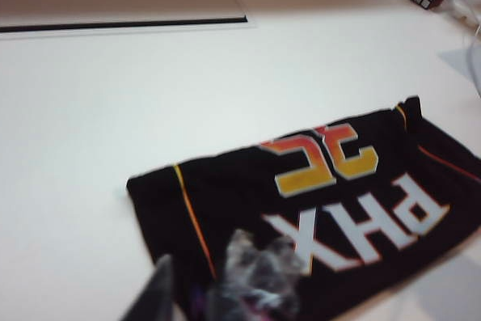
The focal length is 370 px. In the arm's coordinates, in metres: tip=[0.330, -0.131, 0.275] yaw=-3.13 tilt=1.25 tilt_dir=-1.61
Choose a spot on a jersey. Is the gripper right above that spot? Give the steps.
Jersey: at (319, 200)
Where the gripper would land: below the image
Offset right in the image ≈ 0.150 m
Offset up in the image ≈ 0.183 m
Image right, in the arm's axes = (cos(yaw), sin(yaw)) = (cos(-3.13), sin(-3.13)) = (-1.000, -0.012)
Image up, in the arm's axes = (-sin(yaw), cos(yaw)) = (0.012, -1.000)
Move = offset right × image right + offset up × image up = 0.150 × (-1.000, -0.012) + 0.183 × (0.012, -1.000) = (-0.148, -0.185) m
Goal = tip + move = (0.330, -0.131) + (-0.148, -0.185) = (0.182, -0.316) m
Length of the move = √((-0.148)² + (-0.185)²) = 0.237 m
Lined up (within 0.02 m)? 0.237 ≥ 0.02, so no
